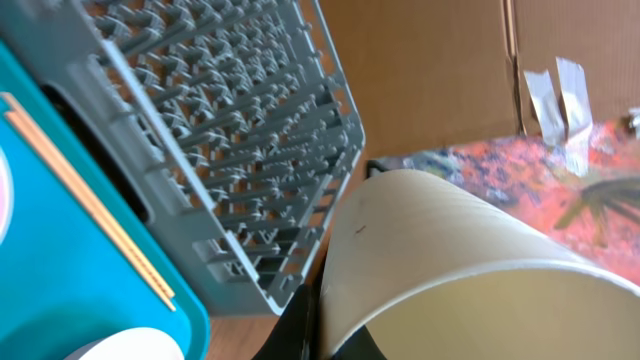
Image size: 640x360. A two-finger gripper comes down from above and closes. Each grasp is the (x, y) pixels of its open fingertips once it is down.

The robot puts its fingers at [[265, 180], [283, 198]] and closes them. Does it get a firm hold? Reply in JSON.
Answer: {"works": false, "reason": "misses"}

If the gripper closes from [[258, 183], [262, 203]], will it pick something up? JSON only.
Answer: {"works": true}

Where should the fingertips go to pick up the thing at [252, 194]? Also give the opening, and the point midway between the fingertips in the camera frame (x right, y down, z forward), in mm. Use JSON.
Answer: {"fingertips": [[256, 181], [260, 205]], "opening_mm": 32, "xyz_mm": [-83, 17, 432]}

